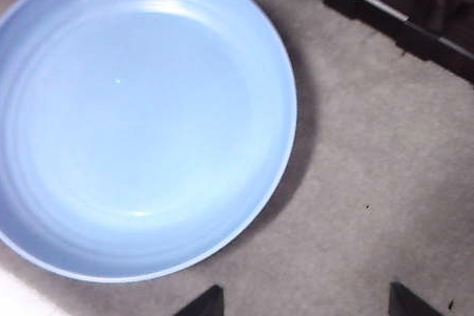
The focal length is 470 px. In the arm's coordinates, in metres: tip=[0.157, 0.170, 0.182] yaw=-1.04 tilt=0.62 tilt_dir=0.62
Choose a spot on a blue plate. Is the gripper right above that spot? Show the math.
Blue plate: pixel (129, 96)
Where the gripper would land: (321, 304)
Gap right in the picture ≈ -0.123 m
Gap up in the picture ≈ 0.129 m
Picture right, in the arm's axes = (cos(yaw), sin(yaw)) = (cos(-1.04), sin(-1.04)) = (0.506, -0.862)
Picture up, in the arm's axes = (-sin(yaw), cos(yaw)) = (0.862, 0.506)
Move = gap right × picture right + gap up × picture up = -0.123 × (0.506, -0.862) + 0.129 × (0.862, 0.506) = (0.049, 0.171) m
New position = tip + move = (0.157, 0.170) + (0.049, 0.171) = (0.206, 0.341) m
Length of the move = √(0.049² + 0.171²) = 0.178 m
Lined up (within 0.02 m)? 0.178 ≥ 0.02, so no
